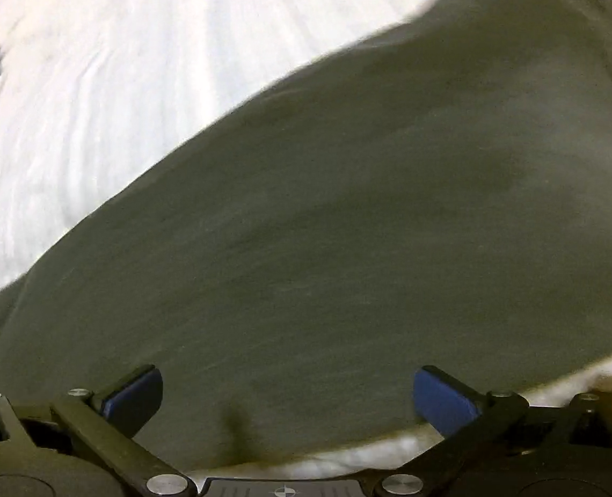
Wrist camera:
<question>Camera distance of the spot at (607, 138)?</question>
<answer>17.2 centimetres.</answer>
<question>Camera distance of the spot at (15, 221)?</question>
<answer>29.0 centimetres.</answer>
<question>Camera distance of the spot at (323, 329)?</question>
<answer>19.0 centimetres.</answer>
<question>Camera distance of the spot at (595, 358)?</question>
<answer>15.6 centimetres.</answer>
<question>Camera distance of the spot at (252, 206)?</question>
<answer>21.8 centimetres.</answer>
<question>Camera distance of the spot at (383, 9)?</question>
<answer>26.8 centimetres.</answer>
